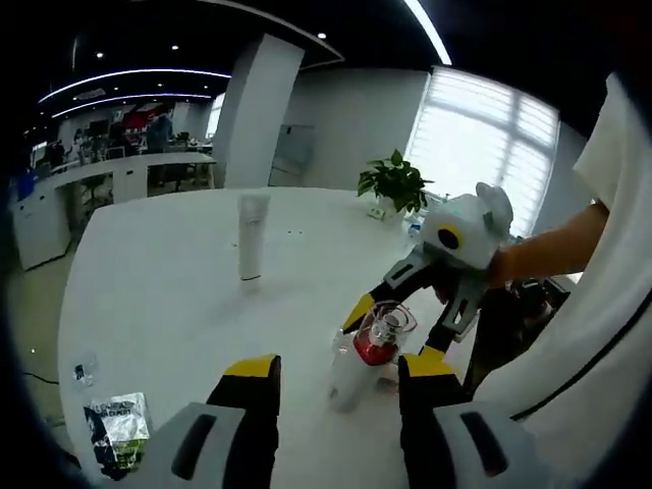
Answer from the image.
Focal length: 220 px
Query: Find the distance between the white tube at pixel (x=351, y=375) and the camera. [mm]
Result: roughly 199 mm
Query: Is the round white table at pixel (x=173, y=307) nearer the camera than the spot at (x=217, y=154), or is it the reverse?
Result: the round white table at pixel (x=173, y=307)
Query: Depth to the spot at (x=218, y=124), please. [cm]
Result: roughly 217.8 cm
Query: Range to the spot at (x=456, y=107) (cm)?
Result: roughly 173.6 cm
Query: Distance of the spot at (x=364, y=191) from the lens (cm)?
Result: roughly 117.3 cm
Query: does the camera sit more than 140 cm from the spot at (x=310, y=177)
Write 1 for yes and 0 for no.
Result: 1
